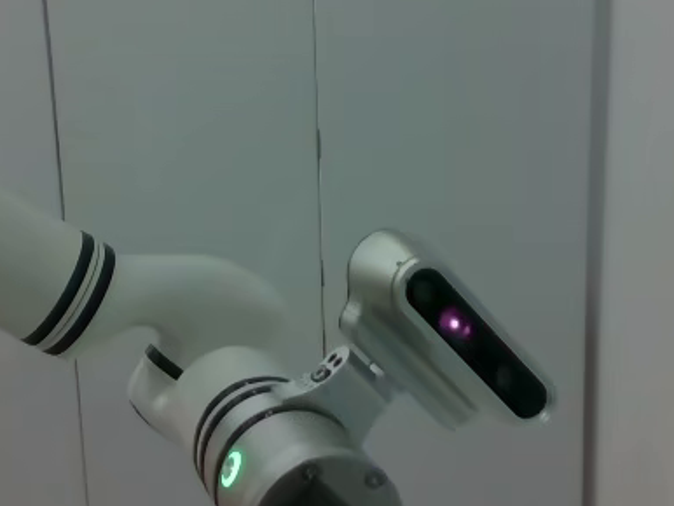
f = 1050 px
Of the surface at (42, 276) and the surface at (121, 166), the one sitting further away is the surface at (121, 166).
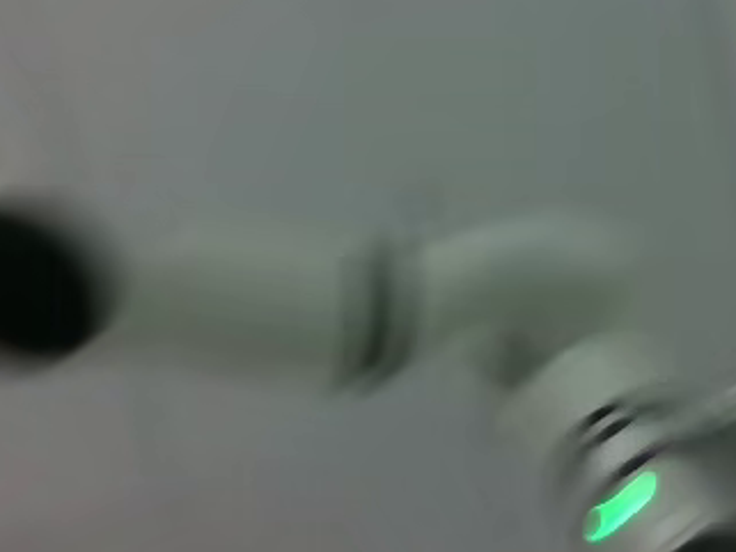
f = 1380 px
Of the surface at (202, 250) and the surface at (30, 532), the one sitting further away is the surface at (30, 532).
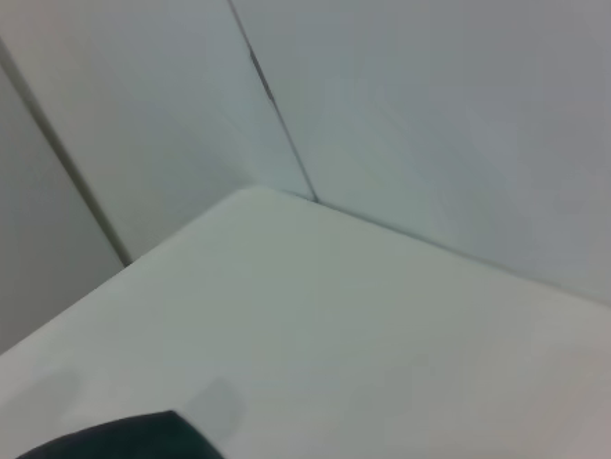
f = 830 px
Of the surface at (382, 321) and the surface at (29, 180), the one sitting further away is the surface at (29, 180).
